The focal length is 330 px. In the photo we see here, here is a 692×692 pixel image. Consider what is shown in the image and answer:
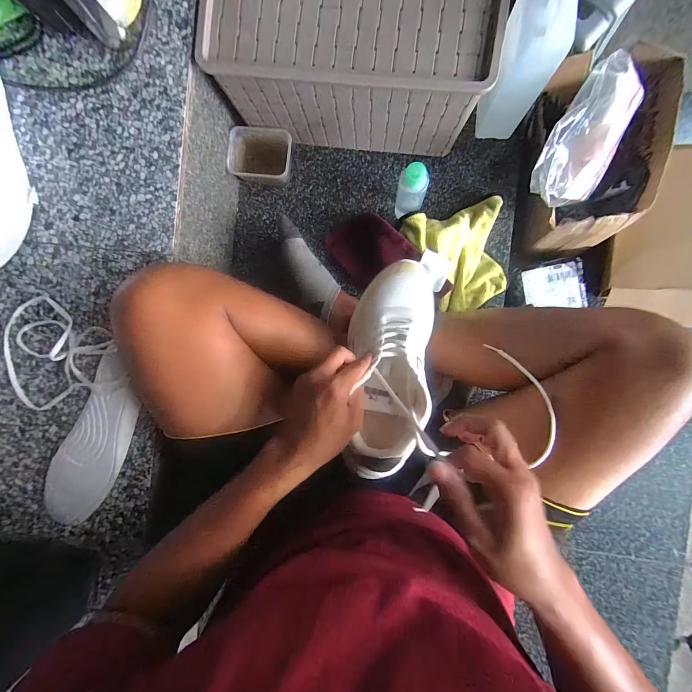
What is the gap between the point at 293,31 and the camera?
43.7 centimetres

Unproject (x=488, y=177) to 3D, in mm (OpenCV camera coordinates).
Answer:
(257, -303, 597)

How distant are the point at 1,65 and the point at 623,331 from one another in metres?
0.882

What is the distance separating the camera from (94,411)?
17.39 inches

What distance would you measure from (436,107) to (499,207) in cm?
19.4

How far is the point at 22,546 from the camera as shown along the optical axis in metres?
0.424

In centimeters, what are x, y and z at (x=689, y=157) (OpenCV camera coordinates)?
(60.5, -33.1, 58.3)

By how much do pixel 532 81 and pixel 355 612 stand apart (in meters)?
0.652

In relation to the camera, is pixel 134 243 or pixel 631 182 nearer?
pixel 134 243

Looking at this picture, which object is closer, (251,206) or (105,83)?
(105,83)

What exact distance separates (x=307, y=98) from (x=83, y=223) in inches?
14.08

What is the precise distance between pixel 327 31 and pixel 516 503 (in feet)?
1.925

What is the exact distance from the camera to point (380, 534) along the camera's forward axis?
1.101 feet

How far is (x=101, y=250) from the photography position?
45.2 centimetres

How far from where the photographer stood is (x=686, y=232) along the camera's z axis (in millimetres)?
599

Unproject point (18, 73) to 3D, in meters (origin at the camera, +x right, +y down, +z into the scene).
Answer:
(-0.454, -0.378, 0.459)

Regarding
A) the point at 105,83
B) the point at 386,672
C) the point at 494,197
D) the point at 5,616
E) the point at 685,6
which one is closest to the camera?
the point at 386,672

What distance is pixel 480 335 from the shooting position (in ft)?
1.595

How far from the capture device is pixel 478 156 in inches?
23.55

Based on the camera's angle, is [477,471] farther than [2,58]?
No

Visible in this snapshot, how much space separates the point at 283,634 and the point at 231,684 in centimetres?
4.2

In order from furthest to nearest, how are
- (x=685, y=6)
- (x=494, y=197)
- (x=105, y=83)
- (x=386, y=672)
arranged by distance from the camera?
(x=685, y=6)
(x=494, y=197)
(x=105, y=83)
(x=386, y=672)

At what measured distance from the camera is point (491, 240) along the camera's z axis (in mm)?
597
